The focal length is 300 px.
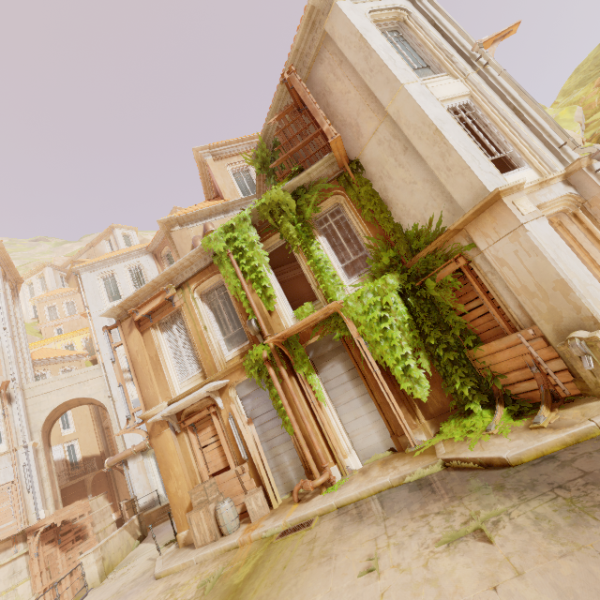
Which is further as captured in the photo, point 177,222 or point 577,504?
point 177,222

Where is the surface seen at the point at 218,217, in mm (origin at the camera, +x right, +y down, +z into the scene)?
(-4224, -4272, 15625)

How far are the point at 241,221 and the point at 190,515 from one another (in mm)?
9517

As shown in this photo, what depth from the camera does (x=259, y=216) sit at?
10.6 metres

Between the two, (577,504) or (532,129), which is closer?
(577,504)

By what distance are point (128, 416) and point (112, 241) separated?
4714cm

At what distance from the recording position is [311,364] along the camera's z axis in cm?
981

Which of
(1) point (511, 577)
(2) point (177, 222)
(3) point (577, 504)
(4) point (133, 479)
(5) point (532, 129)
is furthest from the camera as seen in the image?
(4) point (133, 479)

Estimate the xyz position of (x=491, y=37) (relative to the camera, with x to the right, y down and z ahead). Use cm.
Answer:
(596, -817, 932)

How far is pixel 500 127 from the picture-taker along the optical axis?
27.1 ft

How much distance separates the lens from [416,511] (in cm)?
543

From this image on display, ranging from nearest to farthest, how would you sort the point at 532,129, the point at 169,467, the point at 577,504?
1. the point at 577,504
2. the point at 532,129
3. the point at 169,467

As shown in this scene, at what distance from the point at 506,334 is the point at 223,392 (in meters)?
8.73

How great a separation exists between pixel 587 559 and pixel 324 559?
3.96 metres

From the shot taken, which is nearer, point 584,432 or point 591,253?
point 584,432

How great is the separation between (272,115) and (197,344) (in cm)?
953

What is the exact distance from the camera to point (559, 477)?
443 centimetres

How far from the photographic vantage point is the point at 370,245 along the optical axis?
9539 millimetres

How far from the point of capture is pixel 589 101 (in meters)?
17.0

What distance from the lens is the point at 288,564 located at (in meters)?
5.82

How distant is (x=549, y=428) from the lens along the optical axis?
5562 mm

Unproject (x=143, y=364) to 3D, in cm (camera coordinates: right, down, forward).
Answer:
(-610, 251, 1173)

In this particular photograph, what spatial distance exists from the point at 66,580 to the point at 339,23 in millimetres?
29097
